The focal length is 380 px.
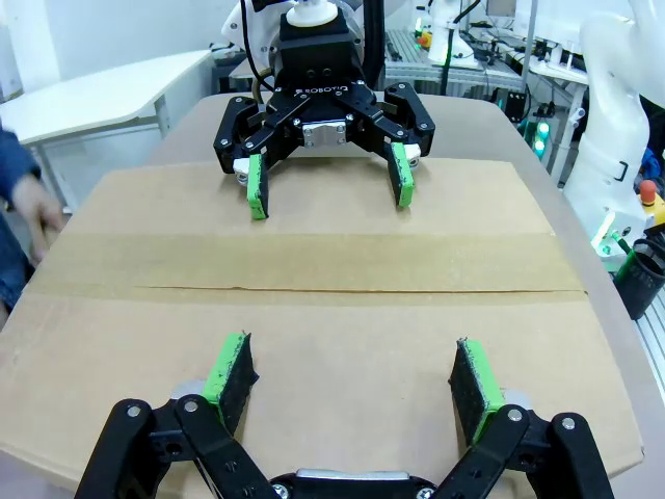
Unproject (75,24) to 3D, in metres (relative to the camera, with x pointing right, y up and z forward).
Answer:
(-1.195, 1.071, 1.210)

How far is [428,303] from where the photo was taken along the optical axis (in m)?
0.17

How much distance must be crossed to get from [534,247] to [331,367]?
139 millimetres

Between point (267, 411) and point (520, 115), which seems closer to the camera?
point (267, 411)

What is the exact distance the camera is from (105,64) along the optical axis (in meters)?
1.49

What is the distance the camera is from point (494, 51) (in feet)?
5.27

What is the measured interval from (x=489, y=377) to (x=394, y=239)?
0.11 metres

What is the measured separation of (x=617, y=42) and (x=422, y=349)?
1.816 feet

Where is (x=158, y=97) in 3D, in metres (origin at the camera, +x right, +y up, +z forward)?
(-0.426, 0.386, 0.797)

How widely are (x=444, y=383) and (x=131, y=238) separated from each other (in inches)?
7.52

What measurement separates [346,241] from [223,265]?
0.07m

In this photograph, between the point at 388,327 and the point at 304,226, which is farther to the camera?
the point at 304,226

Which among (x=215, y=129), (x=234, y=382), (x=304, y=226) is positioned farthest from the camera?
(x=215, y=129)

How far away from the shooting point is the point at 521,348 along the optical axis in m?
0.15

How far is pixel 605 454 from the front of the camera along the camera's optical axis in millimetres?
110

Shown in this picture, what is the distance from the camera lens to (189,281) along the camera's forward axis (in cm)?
18.3

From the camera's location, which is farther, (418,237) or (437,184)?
(437,184)

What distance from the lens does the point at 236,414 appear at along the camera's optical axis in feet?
0.38

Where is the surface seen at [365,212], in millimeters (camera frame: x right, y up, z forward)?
(20, 27, 234)

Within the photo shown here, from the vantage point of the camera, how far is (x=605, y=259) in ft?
1.74

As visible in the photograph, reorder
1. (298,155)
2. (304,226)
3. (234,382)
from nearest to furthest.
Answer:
(234,382) → (304,226) → (298,155)

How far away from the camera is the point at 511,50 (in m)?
1.54

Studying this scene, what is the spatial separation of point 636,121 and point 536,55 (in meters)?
1.38
